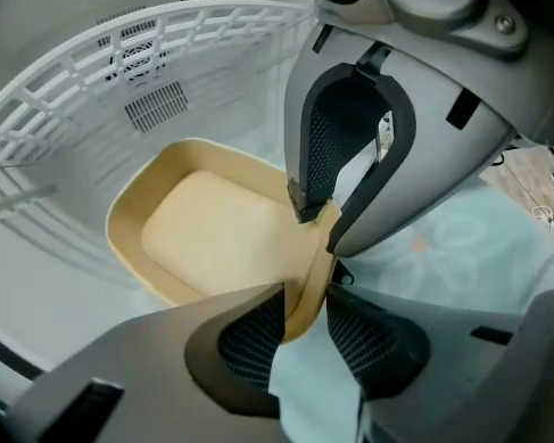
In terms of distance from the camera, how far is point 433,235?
17.3cm

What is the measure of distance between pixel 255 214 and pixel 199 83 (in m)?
0.244

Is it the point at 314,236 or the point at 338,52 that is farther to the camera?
the point at 314,236

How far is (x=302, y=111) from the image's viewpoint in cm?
8.5

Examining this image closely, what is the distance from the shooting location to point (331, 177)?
0.112 m

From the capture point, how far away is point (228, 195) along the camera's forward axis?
6.02 inches

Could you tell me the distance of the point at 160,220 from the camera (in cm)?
14.9

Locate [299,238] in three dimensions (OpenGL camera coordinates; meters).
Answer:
(0.019, -0.014, -0.142)

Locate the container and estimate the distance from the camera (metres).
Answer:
(211, 230), 0.145 metres

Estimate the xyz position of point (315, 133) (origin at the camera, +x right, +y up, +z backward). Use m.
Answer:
(0.021, 0.050, -0.089)

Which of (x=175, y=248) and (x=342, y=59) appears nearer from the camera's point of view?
(x=342, y=59)

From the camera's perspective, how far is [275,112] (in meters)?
0.288

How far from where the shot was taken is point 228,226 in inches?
5.73

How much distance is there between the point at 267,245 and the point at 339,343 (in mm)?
86

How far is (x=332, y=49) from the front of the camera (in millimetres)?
52

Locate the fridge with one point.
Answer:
[23, 282]

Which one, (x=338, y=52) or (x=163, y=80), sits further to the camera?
(x=163, y=80)

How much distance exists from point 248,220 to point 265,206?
0.061 feet
